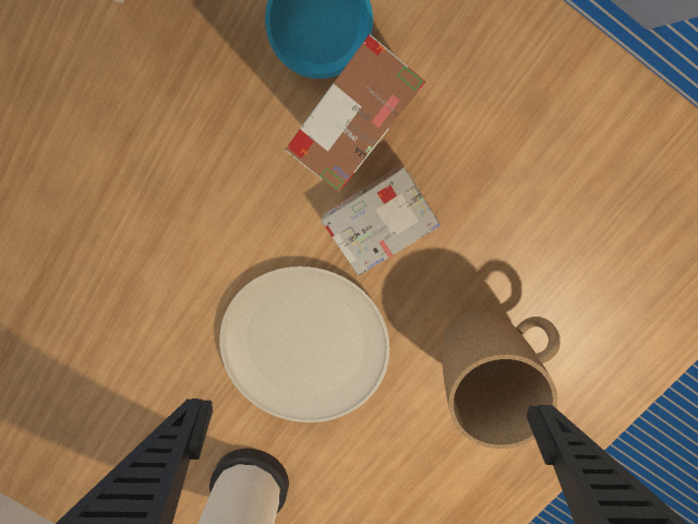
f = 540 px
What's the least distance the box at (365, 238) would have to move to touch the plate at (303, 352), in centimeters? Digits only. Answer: 1.5
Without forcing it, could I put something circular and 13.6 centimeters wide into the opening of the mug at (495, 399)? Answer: Nope
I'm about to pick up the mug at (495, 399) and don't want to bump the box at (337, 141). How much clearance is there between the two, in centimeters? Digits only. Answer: 18.5
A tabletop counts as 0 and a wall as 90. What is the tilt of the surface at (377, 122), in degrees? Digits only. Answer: 0
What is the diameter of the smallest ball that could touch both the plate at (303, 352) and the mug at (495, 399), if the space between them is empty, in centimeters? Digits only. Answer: 5.4
